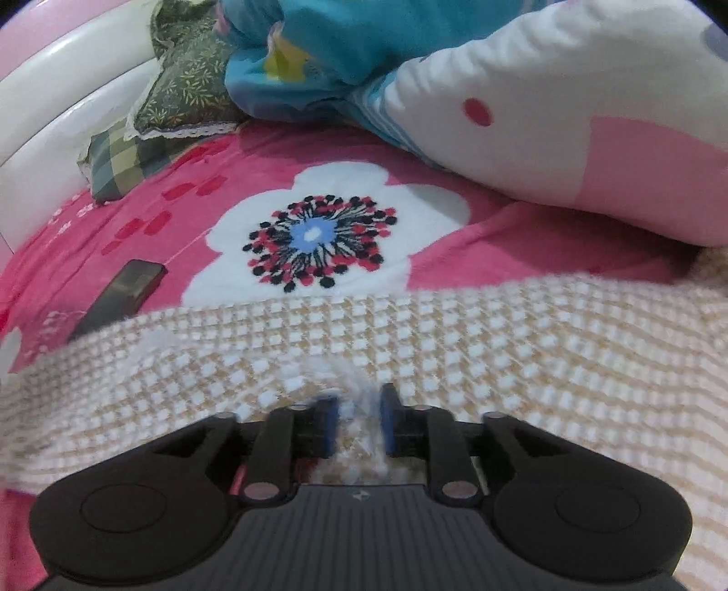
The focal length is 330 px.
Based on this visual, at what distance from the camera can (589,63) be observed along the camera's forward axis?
9.9 centimetres

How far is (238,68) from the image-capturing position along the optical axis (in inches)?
13.46

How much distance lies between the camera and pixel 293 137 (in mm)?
435

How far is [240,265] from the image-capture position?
268 millimetres

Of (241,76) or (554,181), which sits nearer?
(554,181)

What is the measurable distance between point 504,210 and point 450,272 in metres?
0.08

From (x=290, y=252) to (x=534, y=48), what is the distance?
0.23 meters

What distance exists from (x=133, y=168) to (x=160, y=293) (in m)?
0.37

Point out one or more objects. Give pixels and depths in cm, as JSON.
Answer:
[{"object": "pink floral bedspread", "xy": [273, 150], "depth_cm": 41.7}]

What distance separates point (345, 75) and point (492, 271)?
24.0 cm

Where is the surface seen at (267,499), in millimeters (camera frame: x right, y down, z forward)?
(-17, 35, 52)

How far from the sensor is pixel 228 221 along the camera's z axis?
321mm

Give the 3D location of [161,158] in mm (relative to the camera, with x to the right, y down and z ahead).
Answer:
(-356, -263, 475)

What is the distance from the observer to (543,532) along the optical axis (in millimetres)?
40

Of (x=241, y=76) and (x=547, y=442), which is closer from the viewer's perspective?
(x=547, y=442)

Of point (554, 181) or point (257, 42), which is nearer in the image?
point (554, 181)

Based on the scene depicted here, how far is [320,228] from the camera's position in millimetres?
279

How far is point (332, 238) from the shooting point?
266 mm
